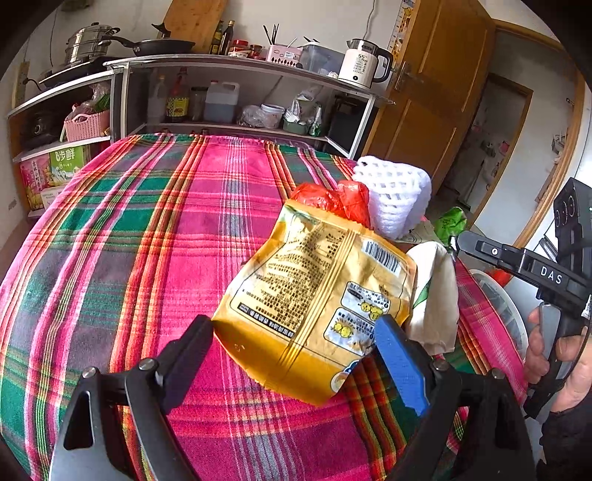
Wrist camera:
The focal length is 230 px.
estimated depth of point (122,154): 273 mm.
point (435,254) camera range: 131 mm.
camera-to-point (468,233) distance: 153 mm.
